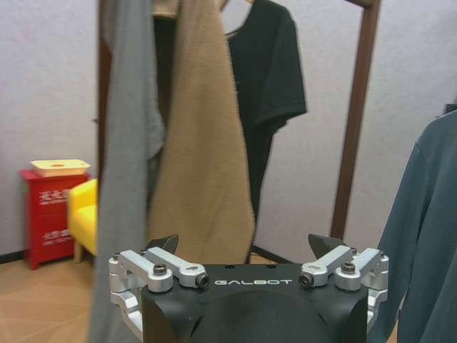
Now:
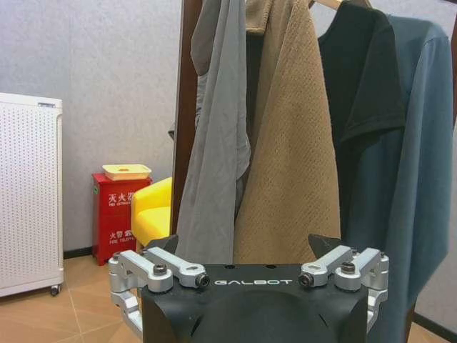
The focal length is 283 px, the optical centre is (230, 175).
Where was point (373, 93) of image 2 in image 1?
[279, 78]
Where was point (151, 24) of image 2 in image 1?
[82, 9]
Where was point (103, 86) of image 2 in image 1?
[29, 74]
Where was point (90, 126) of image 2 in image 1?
[14, 118]
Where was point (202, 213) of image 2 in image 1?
[113, 192]
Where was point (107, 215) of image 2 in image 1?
[39, 214]
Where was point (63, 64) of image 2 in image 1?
out of view
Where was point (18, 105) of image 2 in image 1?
out of view
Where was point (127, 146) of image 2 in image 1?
[60, 140]
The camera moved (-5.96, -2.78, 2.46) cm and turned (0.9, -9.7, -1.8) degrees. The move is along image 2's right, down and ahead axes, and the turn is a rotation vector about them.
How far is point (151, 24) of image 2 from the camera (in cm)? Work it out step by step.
Same point in image 1: (82, 9)
Lens distortion: small
Without the rotation = (82, 9) rotated by (-0.9, 9.7, 1.8) degrees = (144, 22)
Parallax in x = 144 - 151 = -7 px, too small to triangulate
Depth by eye ≈ 197.1 cm
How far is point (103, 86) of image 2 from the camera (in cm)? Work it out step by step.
Same point in image 1: (29, 74)
Lens distortion: small
Without the rotation = (29, 74) rotated by (-0.9, 9.7, 1.8) degrees = (97, 83)
Parallax in x = 97 - 103 = -6 px, too small to triangulate
Depth by eye ≈ 187.9 cm
